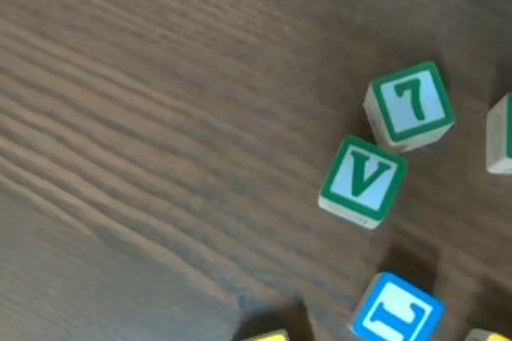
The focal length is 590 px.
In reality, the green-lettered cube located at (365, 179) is 3.0 cm wide.
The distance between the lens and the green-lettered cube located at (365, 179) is 25.7 cm.
